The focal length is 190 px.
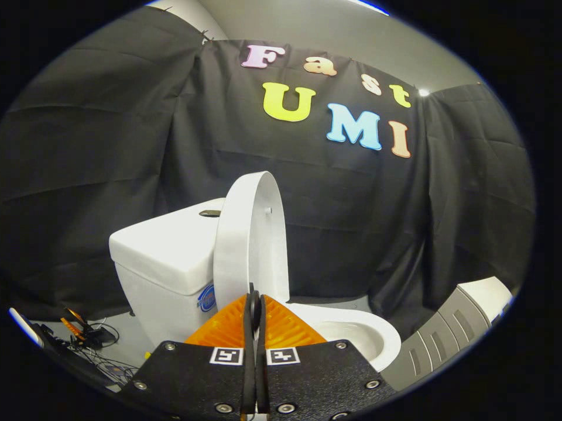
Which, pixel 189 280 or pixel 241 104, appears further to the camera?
pixel 241 104

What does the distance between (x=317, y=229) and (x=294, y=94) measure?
926 mm

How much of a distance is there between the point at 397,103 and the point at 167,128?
1521 mm

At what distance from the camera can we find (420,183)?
0.97 meters

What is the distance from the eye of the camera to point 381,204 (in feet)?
3.37

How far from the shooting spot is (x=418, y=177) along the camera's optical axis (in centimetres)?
98.3

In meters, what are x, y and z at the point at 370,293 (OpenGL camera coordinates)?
(0.671, -0.673, -1.157)

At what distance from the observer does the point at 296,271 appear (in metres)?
1.07

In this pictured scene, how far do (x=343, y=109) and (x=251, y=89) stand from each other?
560mm

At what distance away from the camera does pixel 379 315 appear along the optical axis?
98.9 centimetres

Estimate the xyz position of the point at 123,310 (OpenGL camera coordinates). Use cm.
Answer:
(-72.0, -54.0, -54.1)

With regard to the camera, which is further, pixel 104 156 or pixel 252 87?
pixel 252 87

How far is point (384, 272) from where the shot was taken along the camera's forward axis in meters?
1.12

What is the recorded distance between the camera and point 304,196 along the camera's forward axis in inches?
39.31

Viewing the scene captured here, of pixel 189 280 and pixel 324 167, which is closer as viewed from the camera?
pixel 189 280

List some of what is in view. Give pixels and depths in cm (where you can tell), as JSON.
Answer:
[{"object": "tank", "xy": [160, 251], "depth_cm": 13.9}, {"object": "open bowl", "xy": [362, 336]}, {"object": "toilet lid", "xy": [249, 237]}]

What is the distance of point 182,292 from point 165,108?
1103 millimetres

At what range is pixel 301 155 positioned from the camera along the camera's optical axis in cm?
98.1
